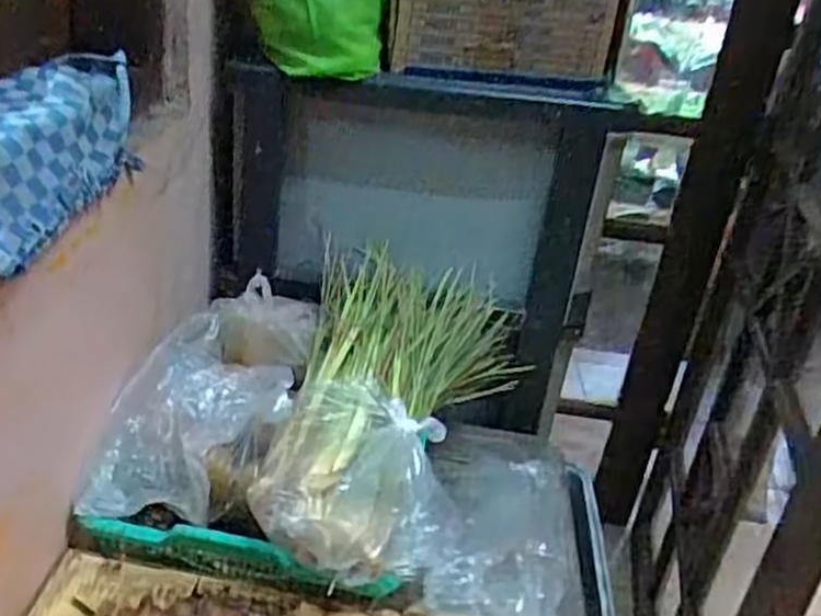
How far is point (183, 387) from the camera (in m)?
0.782
